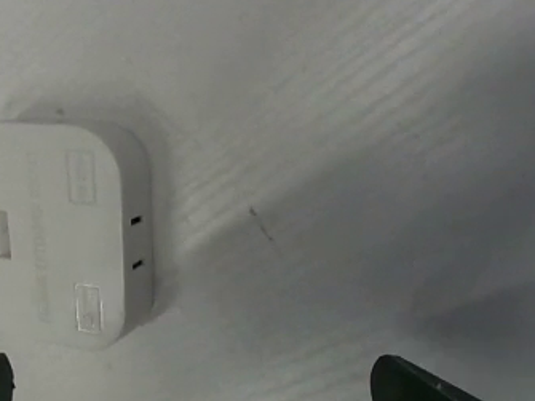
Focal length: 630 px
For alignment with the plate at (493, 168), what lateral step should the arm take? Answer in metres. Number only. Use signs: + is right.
Can't see any plate.

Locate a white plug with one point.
(64, 230)

